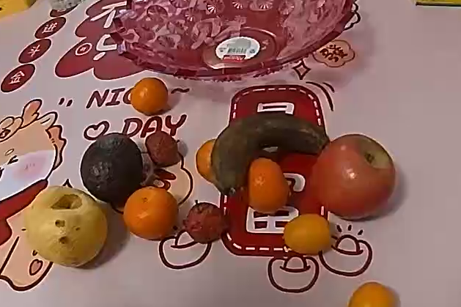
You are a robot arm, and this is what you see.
Looking at the bowl and the lone orange, what sits nearer the lens is the lone orange.
To grasp the pear, the gripper must open about 2.8 in.
The straight-line distance between the bowl at pixel (x=239, y=16) and the pear at pixel (x=67, y=225) is 15.0 in.
